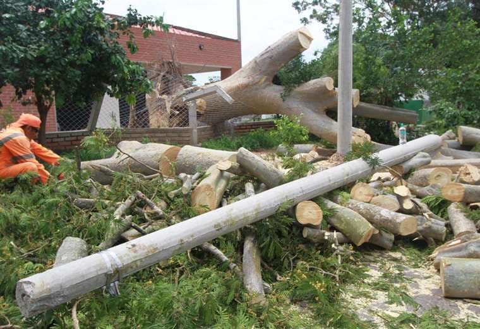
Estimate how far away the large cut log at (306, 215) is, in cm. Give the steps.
Edges: (294, 213), (323, 213)
Real size ~ 27.4 cm
Size in pixels = 323 - 294 = 29 px
Focal length ~ 420 px
Distance from the camera = focal length * real size / size in pixels = 420 * 27.4 / 29 = 396.8 cm
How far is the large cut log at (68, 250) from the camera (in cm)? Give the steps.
Edges: (53, 262), (88, 250)
Real size ~ 28.8 cm
Size in pixels = sqrt((88 - 53)**2 + (262 - 250)**2) = 37 px
Distance from the camera = focal length * real size / size in pixels = 420 * 28.8 / 37 = 326.9 cm
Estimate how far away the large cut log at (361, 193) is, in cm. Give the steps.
Edges: (350, 192), (376, 192)
Real size ~ 29.9 cm
Size in pixels = 376 - 350 = 26 px
Distance from the camera = focal length * real size / size in pixels = 420 * 29.9 / 26 = 483.0 cm
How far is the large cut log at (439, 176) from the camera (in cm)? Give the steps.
Edges: (429, 176), (452, 176)
Real size ~ 29.3 cm
Size in pixels = 452 - 429 = 23 px
Distance from the camera = focal length * real size / size in pixels = 420 * 29.3 / 23 = 535.0 cm
